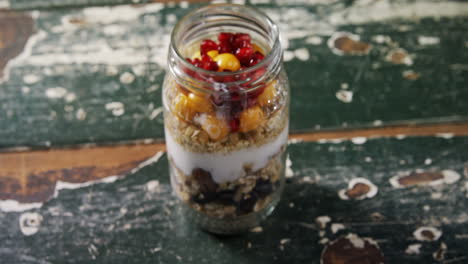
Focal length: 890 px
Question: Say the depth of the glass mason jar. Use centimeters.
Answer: 53.1 cm

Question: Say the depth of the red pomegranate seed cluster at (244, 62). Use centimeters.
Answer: 54.4 cm

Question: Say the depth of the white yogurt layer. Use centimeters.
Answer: 54.4 cm

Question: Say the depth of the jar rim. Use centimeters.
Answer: 51.8 cm

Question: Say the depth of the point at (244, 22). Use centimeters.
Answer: 57.4 cm

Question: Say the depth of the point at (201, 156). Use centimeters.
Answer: 54.5 cm

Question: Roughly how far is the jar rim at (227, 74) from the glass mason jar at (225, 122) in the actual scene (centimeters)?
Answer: 3.1 cm

